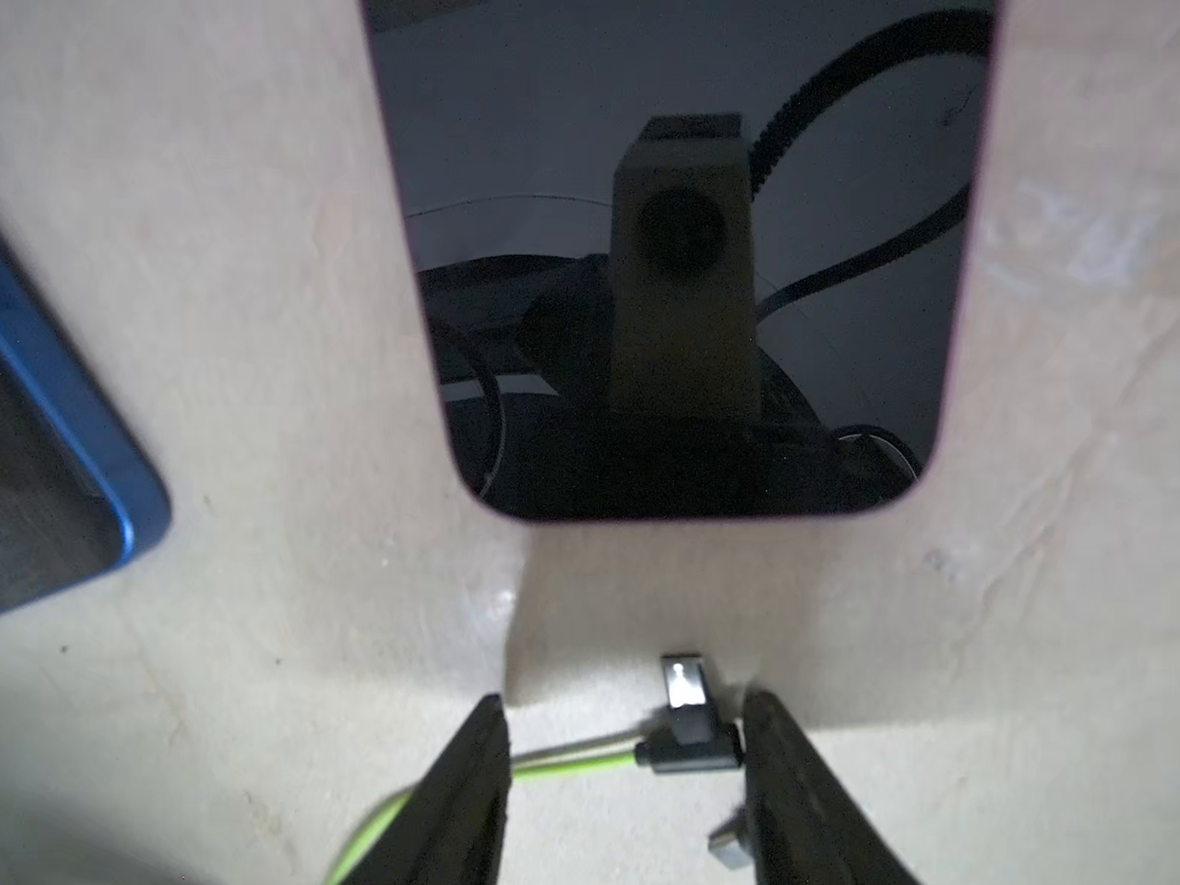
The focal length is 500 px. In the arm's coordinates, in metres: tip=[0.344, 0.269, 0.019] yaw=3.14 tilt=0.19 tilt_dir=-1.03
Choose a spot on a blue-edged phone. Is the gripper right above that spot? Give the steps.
Blue-edged phone: at (40, 490)
Where the gripper would land: (632, 707)
Error right in the picture ≈ -0.106 m
Error up in the picture ≈ 0.042 m
Picture right, in the arm's axes = (cos(yaw), sin(yaw)) = (cos(3.14), sin(3.14)) = (-1.000, 0.002)
Picture up, in the arm's axes = (-sin(yaw), cos(yaw)) = (-0.002, -1.000)
Move = error right × picture right + error up × picture up = -0.106 × (-1.000, 0.002) + 0.042 × (-0.002, -1.000) = (0.106, -0.042) m
Goal = tip + move = (0.344, 0.269) + (0.106, -0.042) = (0.450, 0.227) m
Length of the move = √(0.106² + (-0.042)²) = 0.114 m
Lined up (within 0.02 m)? 0.114 ≥ 0.02, so no
